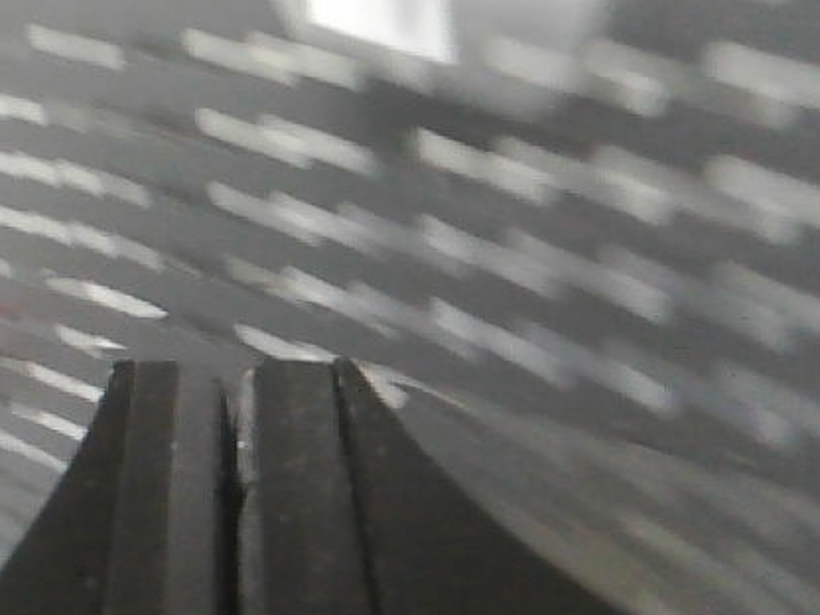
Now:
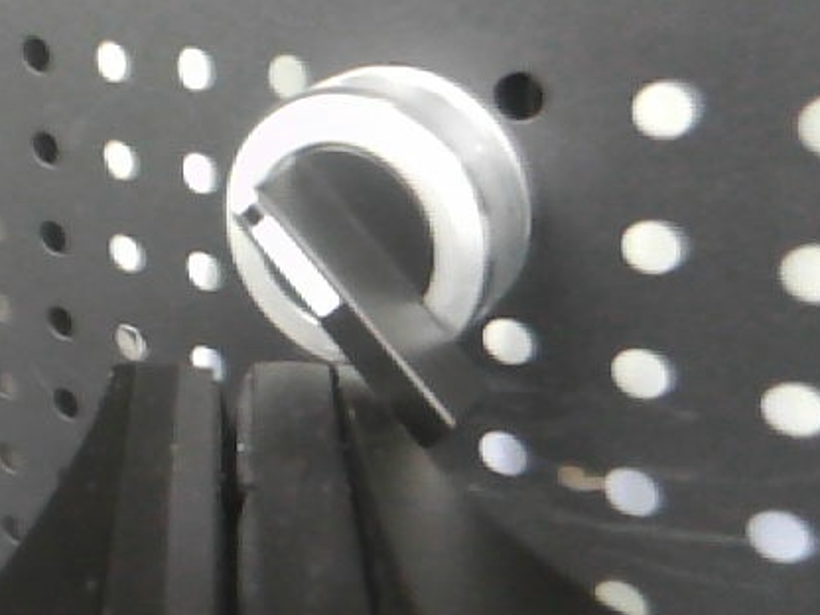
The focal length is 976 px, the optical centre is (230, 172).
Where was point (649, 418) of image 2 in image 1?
[772, 146]
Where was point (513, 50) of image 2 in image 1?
out of view
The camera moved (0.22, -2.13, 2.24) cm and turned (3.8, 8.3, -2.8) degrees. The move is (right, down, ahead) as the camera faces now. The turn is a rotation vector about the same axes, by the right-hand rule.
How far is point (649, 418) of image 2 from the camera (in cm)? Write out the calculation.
Same point in image 1: (772, 146)
Lens distortion: small
Without the rotation = (772, 146) rotated by (-3.8, -8.3, 2.8) degrees = (599, 232)
Shift in y = 232 - 418 = -186 px
Pixels from centre = 232 - 172 = 60 px
Depth = (focal length * move down - pixels from centre * move ahead) / shift = (976 * (-2.13) - 60 * 2.24) / (-186) = (-2078.88 - 134.4) / (-186) = -2213.28 / (-186) = 11.9 cm
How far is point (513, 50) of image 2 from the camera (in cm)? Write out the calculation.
Same point in image 1: out of view, so can't triangulate
Depth ~ 11.9 cm
